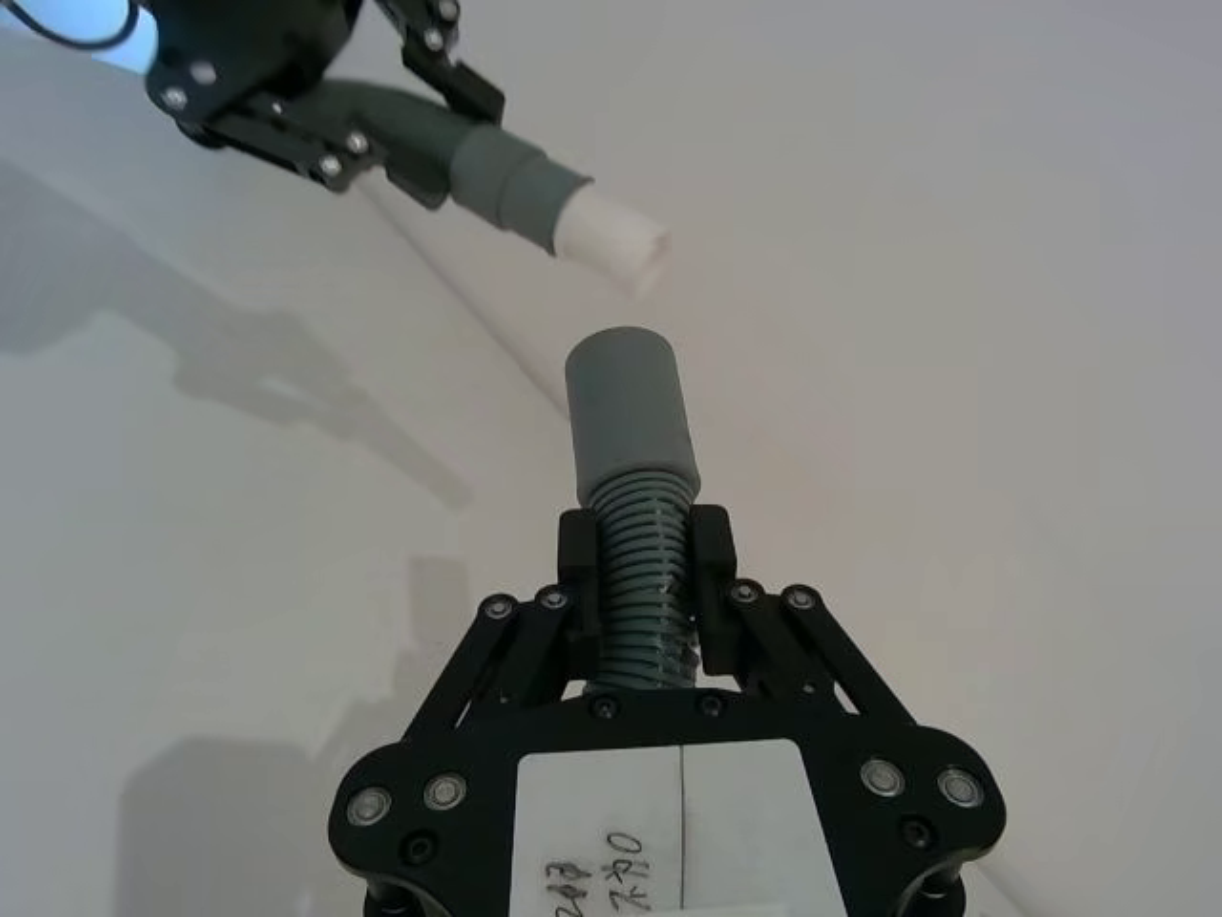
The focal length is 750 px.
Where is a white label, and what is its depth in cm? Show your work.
Position in the image: (680, 837)
Endpoints: (516, 828), (820, 828)
Span in pixels = 820 - 516 = 304 px
Actual span ≈ 4.0 cm
Depth = focal length * actual span / span in pixels = 750 * 4.0 / 304 = 9.9 cm
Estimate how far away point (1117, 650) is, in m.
0.369
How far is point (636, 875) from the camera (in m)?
0.100
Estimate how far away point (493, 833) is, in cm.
9.8
